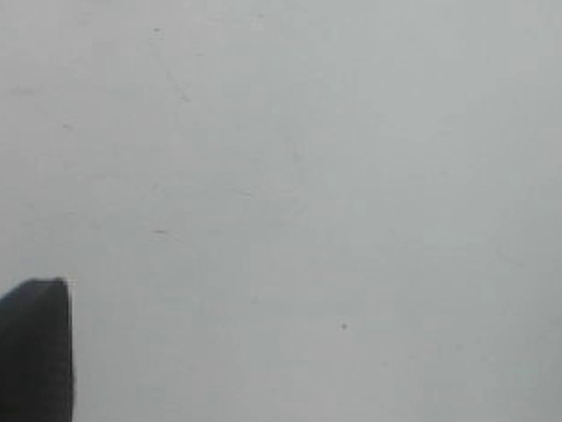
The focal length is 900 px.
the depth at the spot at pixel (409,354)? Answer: The camera is 38.6 cm from the spot at pixel (409,354).
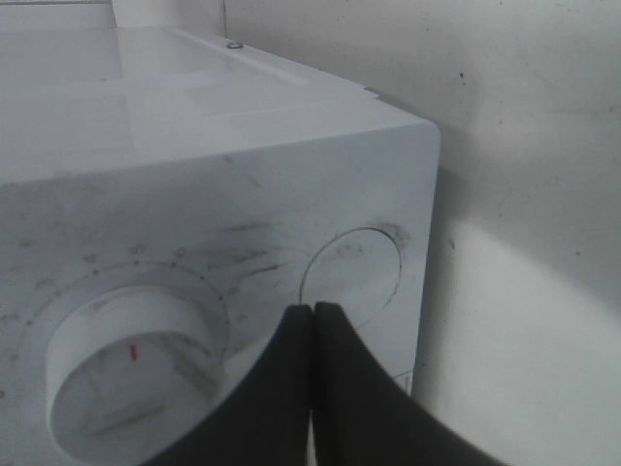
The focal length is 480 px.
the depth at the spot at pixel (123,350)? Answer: The camera is 10.2 cm from the spot at pixel (123,350).
